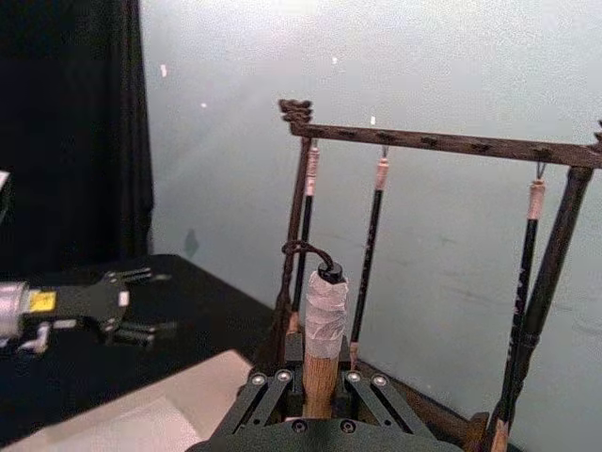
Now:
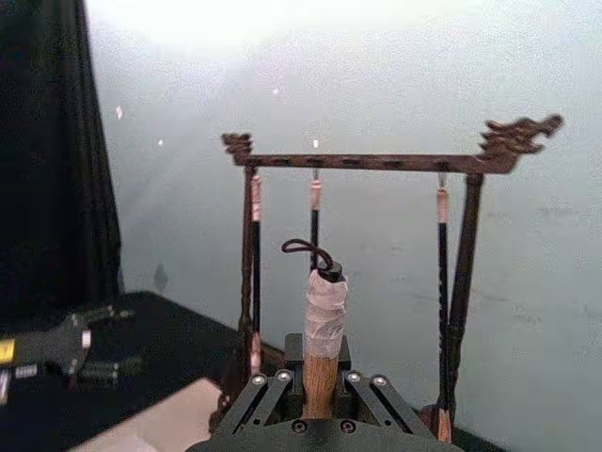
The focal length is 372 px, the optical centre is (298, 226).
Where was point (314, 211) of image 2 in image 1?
[378, 191]
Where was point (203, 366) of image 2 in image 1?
[234, 339]
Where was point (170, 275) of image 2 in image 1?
[202, 242]
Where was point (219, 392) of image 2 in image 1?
[250, 367]
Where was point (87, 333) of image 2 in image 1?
[125, 294]
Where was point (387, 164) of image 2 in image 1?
[472, 147]
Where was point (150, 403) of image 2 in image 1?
[180, 368]
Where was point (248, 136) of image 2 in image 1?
[309, 104]
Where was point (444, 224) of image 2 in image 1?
[535, 220]
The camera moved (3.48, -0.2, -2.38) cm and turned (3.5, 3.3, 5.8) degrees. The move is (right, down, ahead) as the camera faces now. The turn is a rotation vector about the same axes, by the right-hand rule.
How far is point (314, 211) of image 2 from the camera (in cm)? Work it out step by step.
Same point in image 1: (378, 191)
Lens distortion: small
With the camera's turn undone = (378, 191) rotated by (-3.5, -3.3, -5.8) degrees = (353, 207)
Disparity in x = 353 - 314 = 39 px
Pixels from centre = 353 - 298 = 55 px
Depth = (focal length · move right - pixels from centre · move ahead) / disparity = (372 · 3.48 - 55 · (-2.38)) / 39 = (1294.56 - (-130.9)) / 39 = 1425.46 / 39 = 36.6 cm
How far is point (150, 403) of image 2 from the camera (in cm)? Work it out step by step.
Same point in image 1: (180, 368)
Lens distortion: small
With the camera's turn undone = (180, 368) rotated by (-3.5, -3.3, -5.8) degrees = (169, 411)
Disparity in x = 169 - 150 = 19 px
Pixels from centre = 169 - 298 = -129 px
Depth = (focal length · move right - pixels from centre · move ahead) / disparity = (372 · 3.48 - (-129) · (-2.38)) / 19 = (1294.56 - 307.02) / 19 = 987.54 / 19 = 52.0 cm
